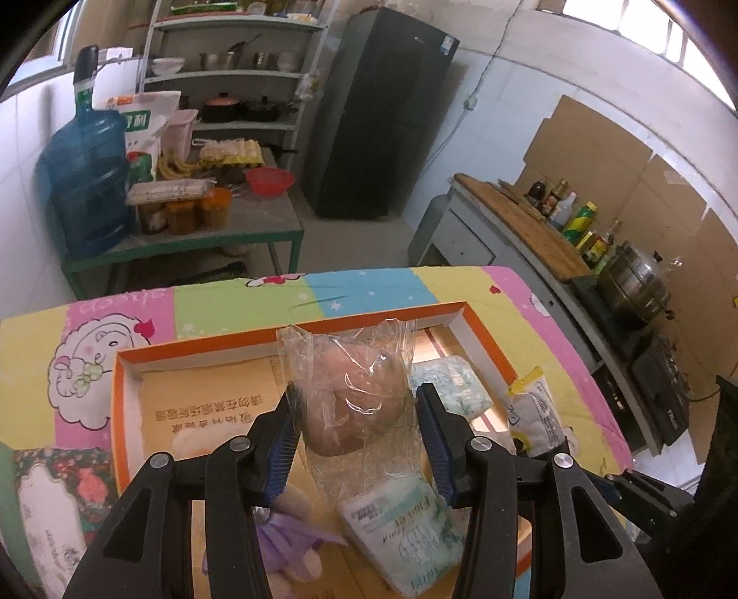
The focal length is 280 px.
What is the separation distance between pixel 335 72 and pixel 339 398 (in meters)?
1.995

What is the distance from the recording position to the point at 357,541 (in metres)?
0.119

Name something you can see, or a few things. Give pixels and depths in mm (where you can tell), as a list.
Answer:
- blue water jug [88,184]
- black fridge [378,120]: 1422 mm
- clear plastic bag [353,401]
- orange-rimmed cardboard tray [240,348]: 182 mm
- floral tissue box [51,498]

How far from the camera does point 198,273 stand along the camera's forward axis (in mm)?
1187

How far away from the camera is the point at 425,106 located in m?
1.429

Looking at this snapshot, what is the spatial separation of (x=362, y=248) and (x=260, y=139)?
1018 millimetres

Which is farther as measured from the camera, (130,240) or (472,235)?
(472,235)

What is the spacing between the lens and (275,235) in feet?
2.582

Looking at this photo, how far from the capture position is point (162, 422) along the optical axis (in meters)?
0.142

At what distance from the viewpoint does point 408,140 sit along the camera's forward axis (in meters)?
1.623

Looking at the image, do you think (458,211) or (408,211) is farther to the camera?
(408,211)

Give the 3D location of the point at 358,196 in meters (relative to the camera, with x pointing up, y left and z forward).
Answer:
(0.816, 0.037, 1.838)

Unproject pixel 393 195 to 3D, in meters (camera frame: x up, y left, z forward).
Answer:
(0.884, -0.219, 1.966)

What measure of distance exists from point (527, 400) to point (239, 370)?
7.25 inches

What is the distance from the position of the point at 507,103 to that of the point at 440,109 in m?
0.544

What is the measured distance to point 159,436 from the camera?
0.136m

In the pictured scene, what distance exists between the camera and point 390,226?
208.1cm

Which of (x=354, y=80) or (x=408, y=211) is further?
(x=408, y=211)
